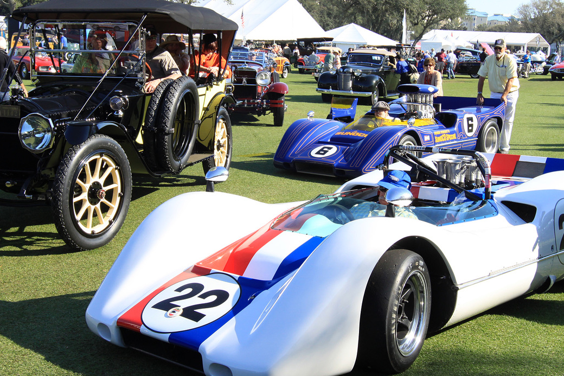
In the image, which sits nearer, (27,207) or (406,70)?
(27,207)

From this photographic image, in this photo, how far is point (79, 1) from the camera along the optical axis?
714cm

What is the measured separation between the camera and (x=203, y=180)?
865 cm

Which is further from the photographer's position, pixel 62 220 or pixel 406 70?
pixel 406 70

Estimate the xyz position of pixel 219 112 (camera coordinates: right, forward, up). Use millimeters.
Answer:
(-853, 8617, 1036)

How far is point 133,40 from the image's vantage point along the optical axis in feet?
22.9

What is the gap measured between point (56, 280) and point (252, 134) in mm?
9057

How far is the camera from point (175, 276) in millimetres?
3613

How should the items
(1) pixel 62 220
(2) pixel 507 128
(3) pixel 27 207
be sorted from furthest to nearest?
(2) pixel 507 128, (3) pixel 27 207, (1) pixel 62 220

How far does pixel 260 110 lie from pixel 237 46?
17660 millimetres

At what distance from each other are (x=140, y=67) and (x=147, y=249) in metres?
3.75

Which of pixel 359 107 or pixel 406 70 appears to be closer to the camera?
pixel 359 107

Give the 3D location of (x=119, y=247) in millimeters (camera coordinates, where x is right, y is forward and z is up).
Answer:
(-1435, 5601, -518)

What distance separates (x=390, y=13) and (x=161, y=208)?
69880 mm

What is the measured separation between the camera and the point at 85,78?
22.8ft

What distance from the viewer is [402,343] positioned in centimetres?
330

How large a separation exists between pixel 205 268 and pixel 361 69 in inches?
777

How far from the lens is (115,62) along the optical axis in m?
6.91

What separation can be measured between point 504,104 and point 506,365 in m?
7.72

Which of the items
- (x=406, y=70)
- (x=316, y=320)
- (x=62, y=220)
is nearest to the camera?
(x=316, y=320)

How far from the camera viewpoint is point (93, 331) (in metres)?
3.46

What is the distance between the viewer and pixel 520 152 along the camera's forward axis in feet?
37.9

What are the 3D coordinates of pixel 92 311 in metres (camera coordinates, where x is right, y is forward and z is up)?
(-1.02, 3.44, -0.66)
